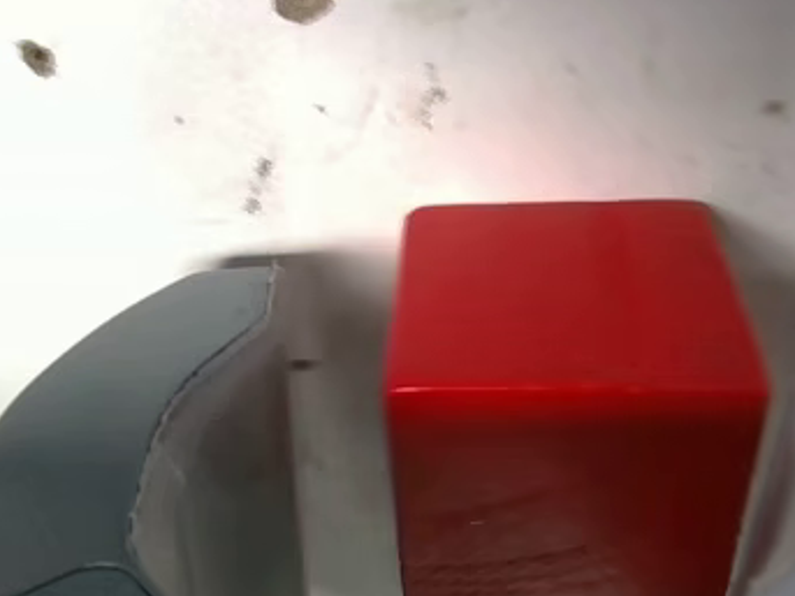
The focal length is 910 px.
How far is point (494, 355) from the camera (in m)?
0.098
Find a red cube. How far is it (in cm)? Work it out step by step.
Location: (575, 406)
Endpoints: (388, 413), (766, 413)
Size in pixels = 766 − 388 = 378 px
Physical size ≈ 3.7 cm
Distance from the camera = focal length × physical size ÷ size in pixels = 910 × 3.7 ÷ 378 = 8.9 cm
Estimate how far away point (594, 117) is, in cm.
11.7
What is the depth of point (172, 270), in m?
0.143
